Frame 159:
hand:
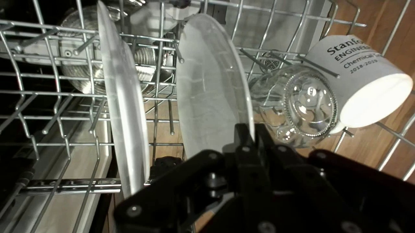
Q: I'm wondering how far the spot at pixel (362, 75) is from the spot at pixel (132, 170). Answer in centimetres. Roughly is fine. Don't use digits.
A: Twenty-five centimetres
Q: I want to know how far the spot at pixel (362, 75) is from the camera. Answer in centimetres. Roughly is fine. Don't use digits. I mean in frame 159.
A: Twenty-five centimetres
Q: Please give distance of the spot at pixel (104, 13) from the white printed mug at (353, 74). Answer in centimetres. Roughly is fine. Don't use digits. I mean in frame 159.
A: Twenty-five centimetres
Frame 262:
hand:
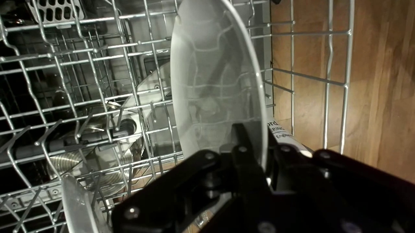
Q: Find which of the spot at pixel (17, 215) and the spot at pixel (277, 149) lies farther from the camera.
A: The spot at pixel (17, 215)
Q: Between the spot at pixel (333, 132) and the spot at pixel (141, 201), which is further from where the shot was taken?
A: The spot at pixel (333, 132)
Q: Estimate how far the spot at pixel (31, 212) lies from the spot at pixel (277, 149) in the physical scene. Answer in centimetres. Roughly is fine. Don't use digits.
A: Forty-four centimetres
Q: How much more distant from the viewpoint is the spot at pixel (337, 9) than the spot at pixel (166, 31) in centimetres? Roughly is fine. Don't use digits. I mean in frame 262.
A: Thirty-two centimetres
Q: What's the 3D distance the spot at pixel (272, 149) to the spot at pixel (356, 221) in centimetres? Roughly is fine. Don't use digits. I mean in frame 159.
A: Six centimetres
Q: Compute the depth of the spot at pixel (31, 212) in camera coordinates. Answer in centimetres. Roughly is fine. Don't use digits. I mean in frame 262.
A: Thirty-nine centimetres
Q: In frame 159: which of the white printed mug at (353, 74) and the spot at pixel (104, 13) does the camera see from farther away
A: The white printed mug at (353, 74)
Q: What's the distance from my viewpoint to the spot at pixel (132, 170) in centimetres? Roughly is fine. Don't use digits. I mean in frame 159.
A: Fifteen centimetres
